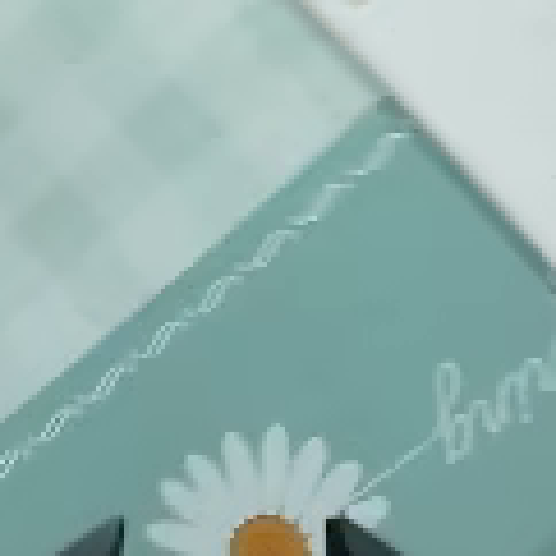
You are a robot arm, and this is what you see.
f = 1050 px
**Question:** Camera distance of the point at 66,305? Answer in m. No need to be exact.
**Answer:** Depth: 0.52 metres.

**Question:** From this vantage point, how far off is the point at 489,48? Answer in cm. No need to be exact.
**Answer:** Around 49 centimetres.

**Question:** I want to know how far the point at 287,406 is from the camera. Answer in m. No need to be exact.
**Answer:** About 0.49 metres.

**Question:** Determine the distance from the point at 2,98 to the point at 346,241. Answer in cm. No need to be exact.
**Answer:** Around 20 centimetres, point to point.

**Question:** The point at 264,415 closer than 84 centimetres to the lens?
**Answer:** yes

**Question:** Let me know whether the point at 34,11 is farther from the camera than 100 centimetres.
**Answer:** no

